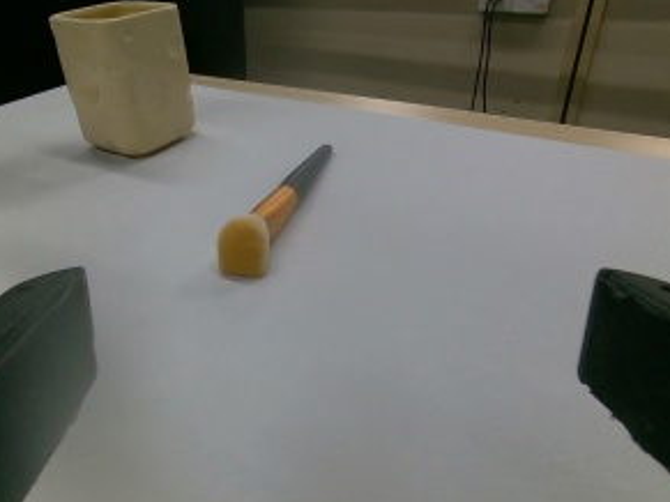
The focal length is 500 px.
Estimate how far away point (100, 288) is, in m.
0.269
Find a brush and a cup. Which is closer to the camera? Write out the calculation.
Brush: at (247, 233), depth ≈ 26.3 cm
Cup: at (118, 37), depth ≈ 36.2 cm
Compare the depths: 26.3 < 36.2
Answer: brush
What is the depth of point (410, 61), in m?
1.485
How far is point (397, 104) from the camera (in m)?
0.558
